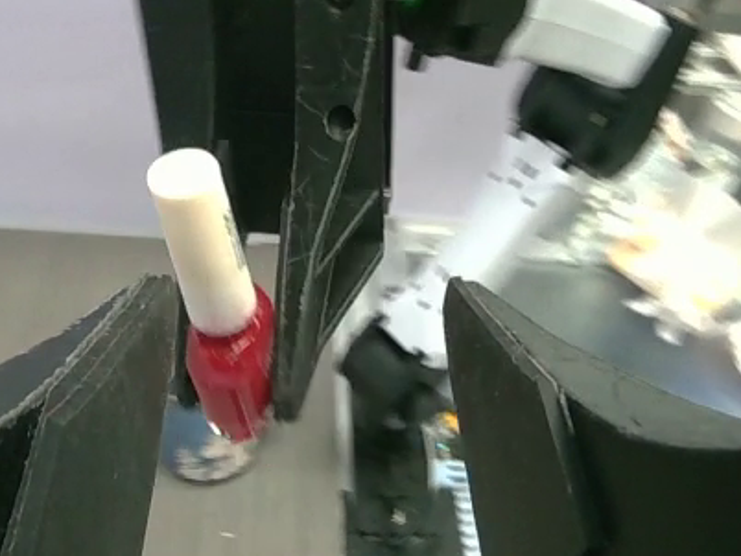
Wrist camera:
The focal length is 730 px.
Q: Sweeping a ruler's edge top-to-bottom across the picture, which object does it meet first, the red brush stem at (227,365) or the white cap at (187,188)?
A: the white cap
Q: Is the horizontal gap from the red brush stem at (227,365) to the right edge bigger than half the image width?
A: yes
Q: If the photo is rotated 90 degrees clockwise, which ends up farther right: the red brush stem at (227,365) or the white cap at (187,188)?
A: the white cap
